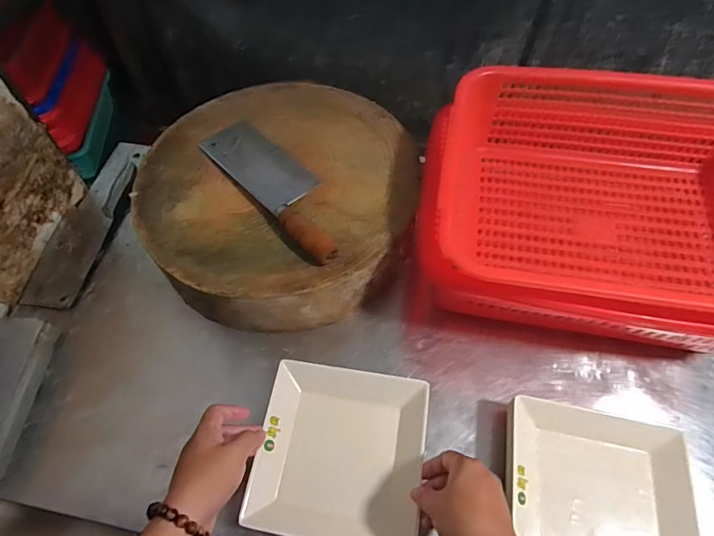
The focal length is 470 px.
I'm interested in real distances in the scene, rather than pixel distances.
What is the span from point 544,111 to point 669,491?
1.661 feet

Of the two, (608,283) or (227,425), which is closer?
(227,425)

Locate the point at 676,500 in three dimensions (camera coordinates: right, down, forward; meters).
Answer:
(0.339, 0.248, 0.527)

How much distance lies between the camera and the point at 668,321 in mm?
581

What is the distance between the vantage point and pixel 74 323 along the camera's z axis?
68.2cm

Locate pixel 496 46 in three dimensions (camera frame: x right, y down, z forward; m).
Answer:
(0.448, -0.722, 1.518)

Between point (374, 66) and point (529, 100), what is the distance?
1129mm

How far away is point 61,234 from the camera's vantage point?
2.533 ft

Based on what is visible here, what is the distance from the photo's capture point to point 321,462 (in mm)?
548

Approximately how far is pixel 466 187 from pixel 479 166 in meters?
0.050

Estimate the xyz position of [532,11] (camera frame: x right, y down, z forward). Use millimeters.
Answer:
(520, -768, 1400)

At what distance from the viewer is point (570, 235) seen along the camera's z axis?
67.0 cm

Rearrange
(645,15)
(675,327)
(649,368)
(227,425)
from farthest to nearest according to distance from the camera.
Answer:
(645,15)
(649,368)
(675,327)
(227,425)

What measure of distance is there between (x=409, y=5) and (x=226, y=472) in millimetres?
1526

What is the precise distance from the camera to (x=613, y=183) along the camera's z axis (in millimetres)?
735

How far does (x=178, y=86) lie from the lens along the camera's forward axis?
1.907 meters

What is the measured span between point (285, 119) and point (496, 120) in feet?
1.085

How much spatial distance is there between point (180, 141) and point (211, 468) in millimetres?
496

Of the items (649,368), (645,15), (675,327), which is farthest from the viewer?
(645,15)

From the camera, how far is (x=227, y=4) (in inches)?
62.34

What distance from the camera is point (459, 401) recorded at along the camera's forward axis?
625 mm
